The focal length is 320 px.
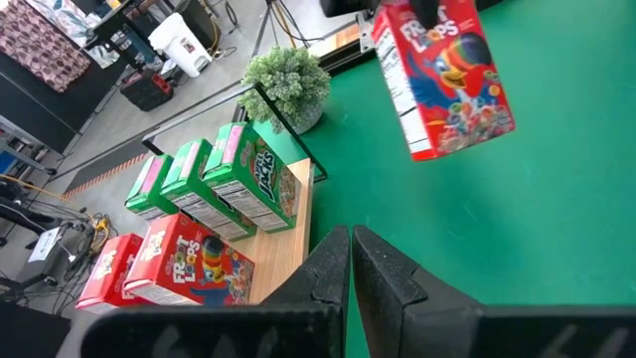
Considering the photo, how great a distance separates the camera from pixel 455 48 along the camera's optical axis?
0.823ft

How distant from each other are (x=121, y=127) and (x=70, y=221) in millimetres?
1569

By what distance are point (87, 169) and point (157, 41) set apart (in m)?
1.663

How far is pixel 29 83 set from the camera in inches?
168.88

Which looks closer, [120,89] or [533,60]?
[533,60]

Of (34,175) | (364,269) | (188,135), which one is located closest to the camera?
(364,269)

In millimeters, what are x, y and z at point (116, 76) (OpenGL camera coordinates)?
(-3425, 1778, -5348)

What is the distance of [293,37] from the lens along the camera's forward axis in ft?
4.021

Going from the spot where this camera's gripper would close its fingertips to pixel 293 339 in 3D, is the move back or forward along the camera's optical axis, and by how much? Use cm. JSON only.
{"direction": "back", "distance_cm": 7.4}

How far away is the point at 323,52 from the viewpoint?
706 mm

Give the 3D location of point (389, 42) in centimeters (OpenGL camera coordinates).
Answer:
(5.4, 11.0, -25.2)

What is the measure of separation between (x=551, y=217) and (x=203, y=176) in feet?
1.116

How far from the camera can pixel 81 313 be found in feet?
6.743

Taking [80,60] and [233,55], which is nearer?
[233,55]

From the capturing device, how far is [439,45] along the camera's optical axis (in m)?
0.250

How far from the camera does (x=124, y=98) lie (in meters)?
4.747

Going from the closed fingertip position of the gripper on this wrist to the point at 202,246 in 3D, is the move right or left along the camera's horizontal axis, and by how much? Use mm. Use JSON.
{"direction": "left", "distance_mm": 130}

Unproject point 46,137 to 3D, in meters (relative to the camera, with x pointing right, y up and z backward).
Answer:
(-3.703, 0.597, -4.289)

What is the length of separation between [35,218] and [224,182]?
3367 millimetres

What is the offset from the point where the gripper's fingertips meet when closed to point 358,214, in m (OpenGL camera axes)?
(0.038, -0.022, -0.303)

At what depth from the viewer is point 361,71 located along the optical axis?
1.985 feet

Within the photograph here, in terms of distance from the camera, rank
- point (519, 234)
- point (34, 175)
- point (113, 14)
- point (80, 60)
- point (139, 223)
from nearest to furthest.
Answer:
point (519, 234), point (139, 223), point (113, 14), point (34, 175), point (80, 60)

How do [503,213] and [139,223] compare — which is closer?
[503,213]

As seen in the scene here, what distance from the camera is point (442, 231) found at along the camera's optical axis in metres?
0.344

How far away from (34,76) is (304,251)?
580.8 centimetres

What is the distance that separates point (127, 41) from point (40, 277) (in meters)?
2.729

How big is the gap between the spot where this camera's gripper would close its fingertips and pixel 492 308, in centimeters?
7.5
